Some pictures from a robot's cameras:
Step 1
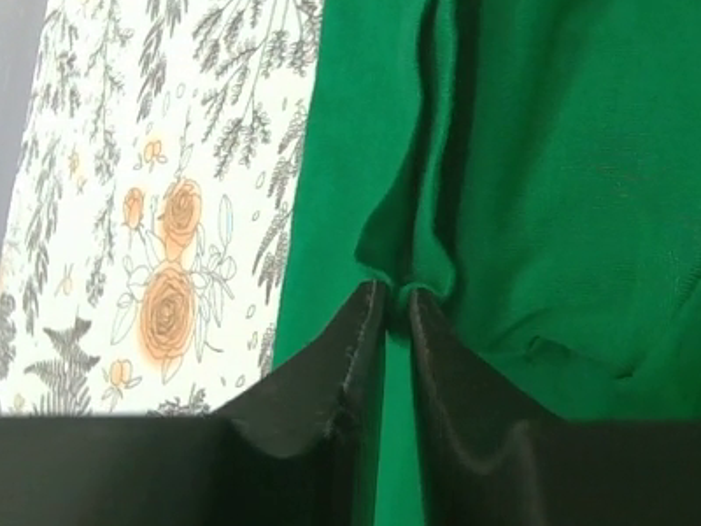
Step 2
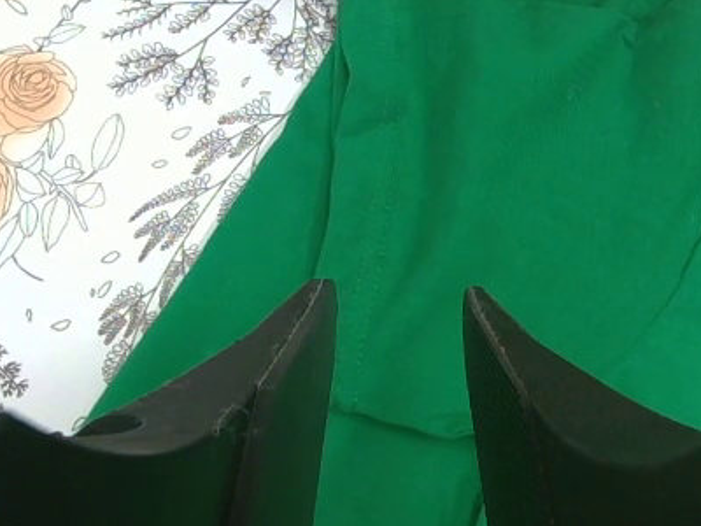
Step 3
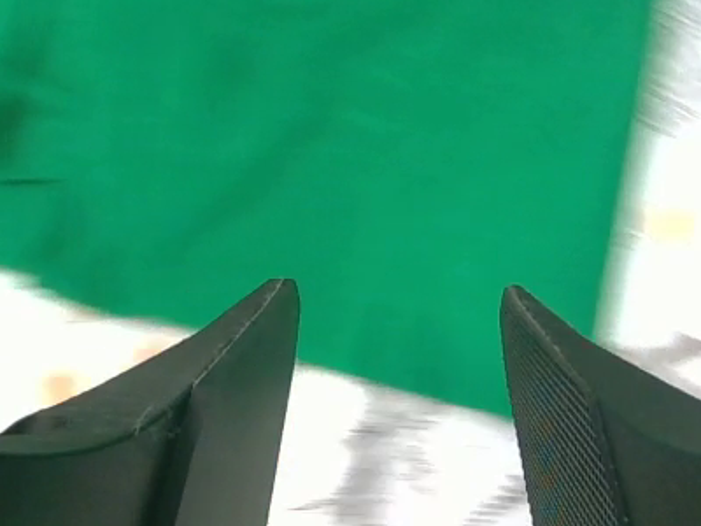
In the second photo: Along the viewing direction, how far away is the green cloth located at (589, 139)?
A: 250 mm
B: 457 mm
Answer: A
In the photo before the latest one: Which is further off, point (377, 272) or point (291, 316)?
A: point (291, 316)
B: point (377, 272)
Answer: B
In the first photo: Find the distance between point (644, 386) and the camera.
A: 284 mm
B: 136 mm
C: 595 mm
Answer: B
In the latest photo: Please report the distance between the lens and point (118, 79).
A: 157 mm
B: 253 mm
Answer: B
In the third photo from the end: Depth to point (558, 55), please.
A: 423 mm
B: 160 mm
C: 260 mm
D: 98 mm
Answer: B
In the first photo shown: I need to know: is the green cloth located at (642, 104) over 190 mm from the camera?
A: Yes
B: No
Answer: B
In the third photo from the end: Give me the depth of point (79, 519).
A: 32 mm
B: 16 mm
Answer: A
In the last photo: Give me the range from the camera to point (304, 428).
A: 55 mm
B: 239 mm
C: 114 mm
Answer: B
